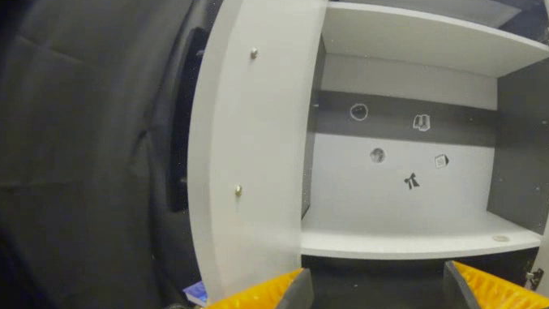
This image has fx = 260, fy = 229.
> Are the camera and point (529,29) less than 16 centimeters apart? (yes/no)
no
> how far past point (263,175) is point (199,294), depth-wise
45.3 centimeters
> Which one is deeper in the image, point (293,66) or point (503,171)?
point (503,171)
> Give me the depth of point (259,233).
21.2 centimeters
